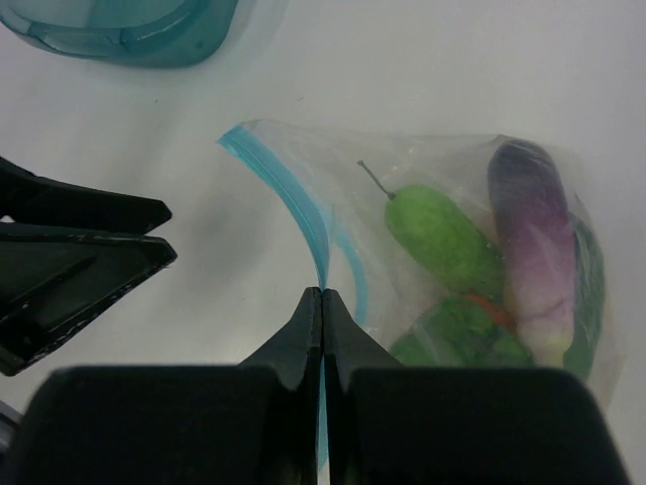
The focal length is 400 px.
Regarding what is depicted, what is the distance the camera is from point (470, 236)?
330 millimetres

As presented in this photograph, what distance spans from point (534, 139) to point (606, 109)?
66 mm

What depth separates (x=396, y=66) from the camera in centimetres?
38.6

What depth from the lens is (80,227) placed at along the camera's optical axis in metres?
0.249

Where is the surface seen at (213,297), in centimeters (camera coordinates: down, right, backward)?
(4.7, -10.6, -36.8)

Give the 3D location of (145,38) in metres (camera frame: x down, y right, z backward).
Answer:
(-0.181, -0.158, -0.342)

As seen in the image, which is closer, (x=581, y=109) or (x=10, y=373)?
(x=10, y=373)

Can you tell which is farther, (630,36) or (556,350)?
(630,36)

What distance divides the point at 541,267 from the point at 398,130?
173mm

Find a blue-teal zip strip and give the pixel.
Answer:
(293, 207)

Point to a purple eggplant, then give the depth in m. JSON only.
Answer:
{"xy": [530, 237], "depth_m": 0.321}

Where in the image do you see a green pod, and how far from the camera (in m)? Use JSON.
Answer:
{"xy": [442, 237], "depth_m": 0.334}

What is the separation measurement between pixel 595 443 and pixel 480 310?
0.302m

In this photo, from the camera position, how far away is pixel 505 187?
1.118 ft

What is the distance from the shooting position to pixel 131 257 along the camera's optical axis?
0.193m

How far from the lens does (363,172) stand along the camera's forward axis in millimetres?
370

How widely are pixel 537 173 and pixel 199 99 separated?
0.339 meters

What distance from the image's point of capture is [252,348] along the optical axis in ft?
1.156

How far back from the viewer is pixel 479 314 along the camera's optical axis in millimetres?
312

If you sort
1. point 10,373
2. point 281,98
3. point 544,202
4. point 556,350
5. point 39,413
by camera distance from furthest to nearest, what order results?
point 281,98, point 544,202, point 556,350, point 10,373, point 39,413
